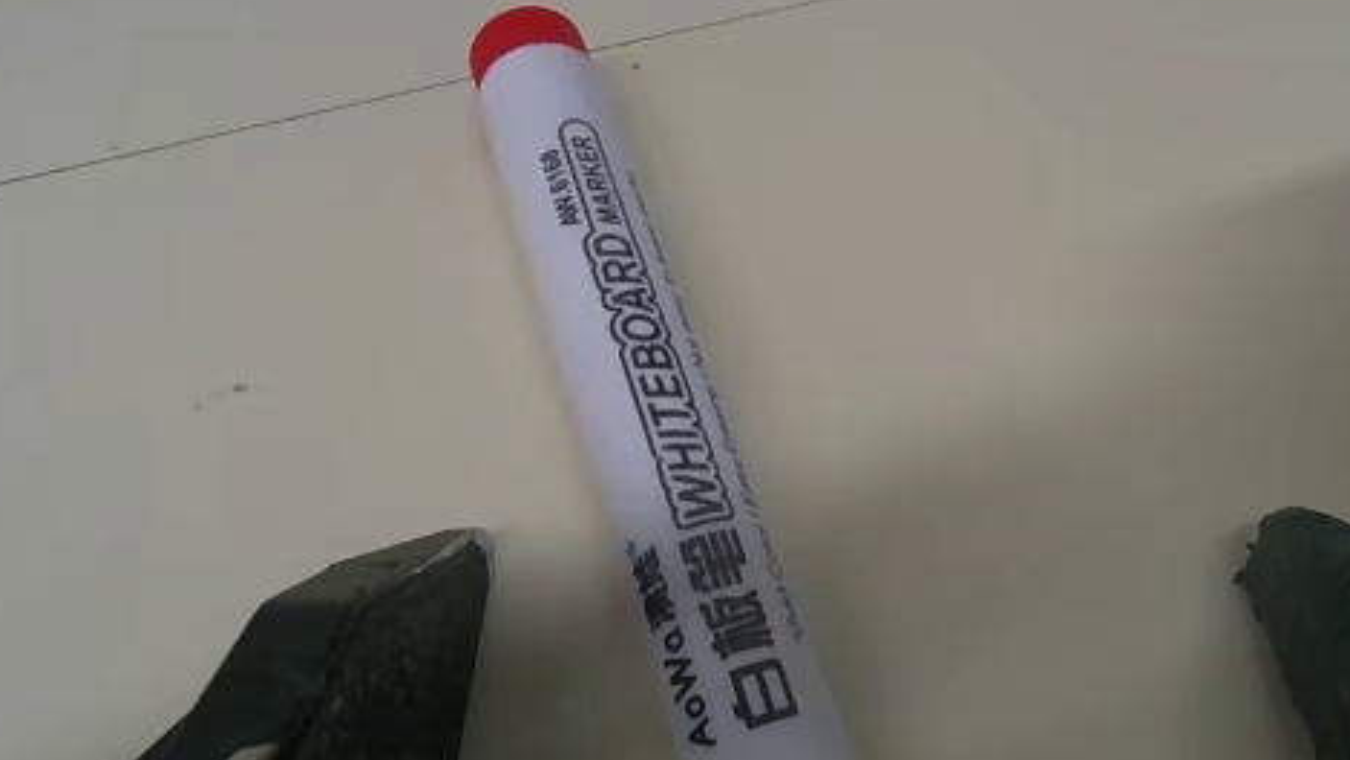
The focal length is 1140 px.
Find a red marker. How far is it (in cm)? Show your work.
Location: (689, 634)
Endpoints: (643, 614), (778, 566)
Span in pixels = sqrt((778 - 643)**2 + (614 - 566)**2) = 143 px
Real span ~ 1.2 cm
Depth = focal length * real span / span in pixels = 1140 * 1.2 / 143 = 9.6 cm
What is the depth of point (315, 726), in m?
0.07
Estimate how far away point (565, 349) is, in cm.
10.6
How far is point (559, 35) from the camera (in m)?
0.12
